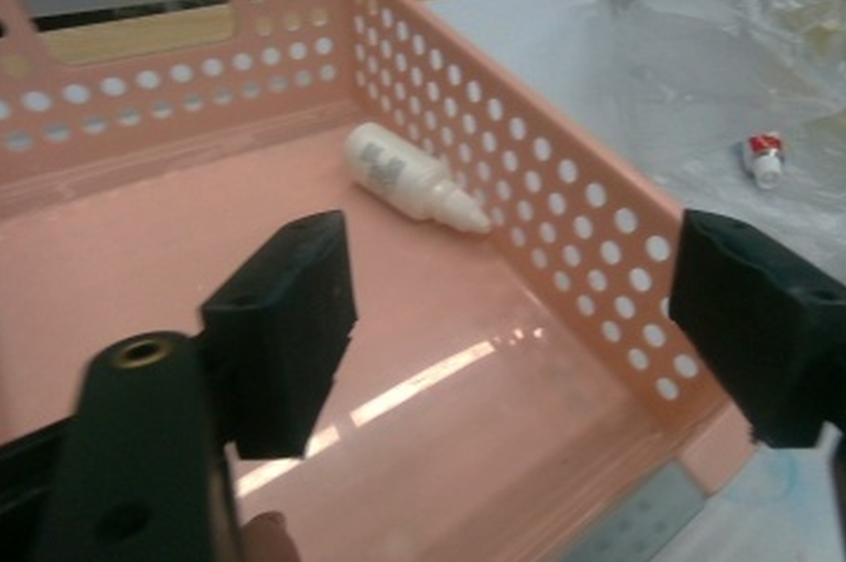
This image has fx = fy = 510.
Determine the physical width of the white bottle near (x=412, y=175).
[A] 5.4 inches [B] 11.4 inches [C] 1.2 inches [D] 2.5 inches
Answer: [C]
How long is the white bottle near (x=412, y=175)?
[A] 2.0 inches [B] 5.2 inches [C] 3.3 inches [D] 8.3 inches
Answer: [C]
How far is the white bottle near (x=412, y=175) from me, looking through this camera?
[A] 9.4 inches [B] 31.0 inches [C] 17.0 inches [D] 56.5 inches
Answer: [A]
